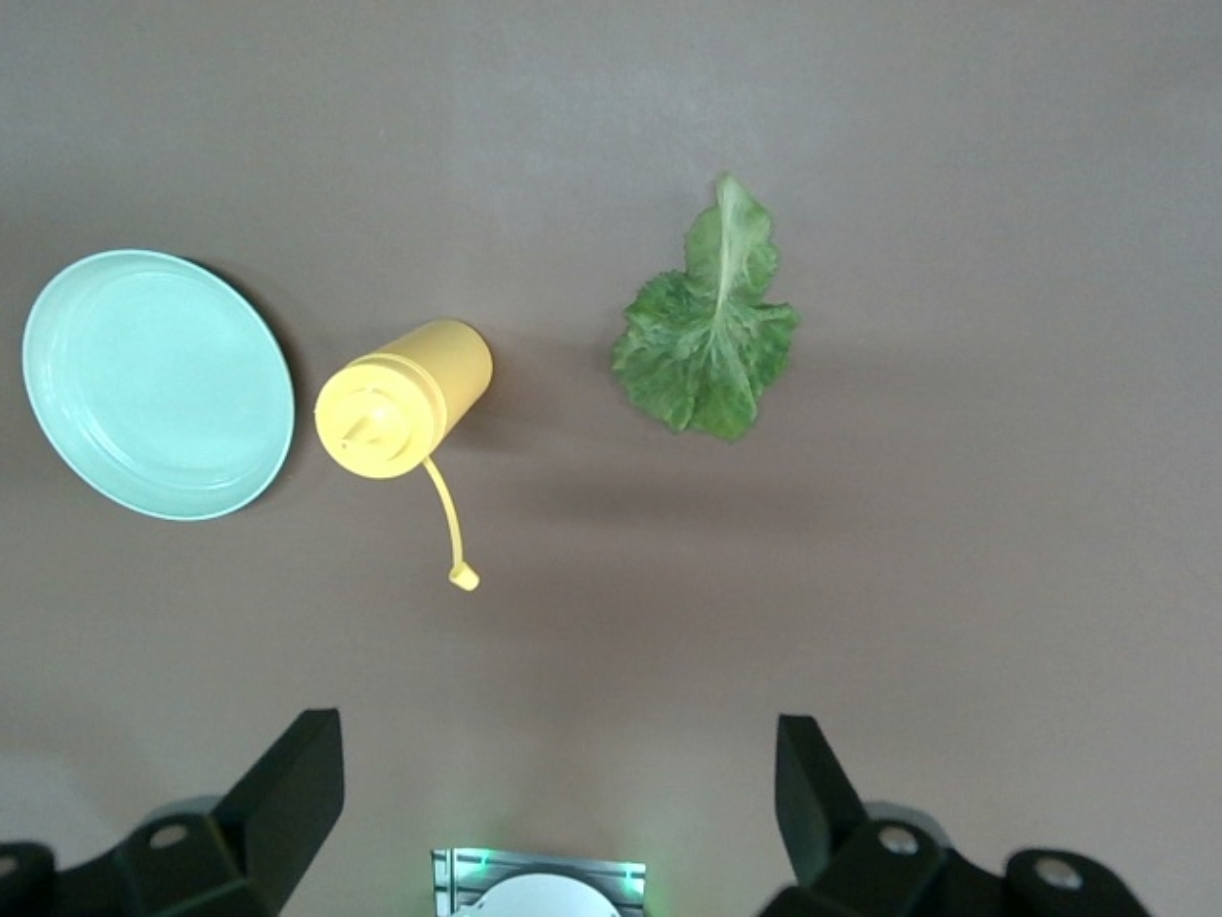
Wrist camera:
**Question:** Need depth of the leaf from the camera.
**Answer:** about 50.5 cm

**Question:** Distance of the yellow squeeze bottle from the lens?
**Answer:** about 36.8 cm

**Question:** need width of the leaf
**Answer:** about 10.8 cm

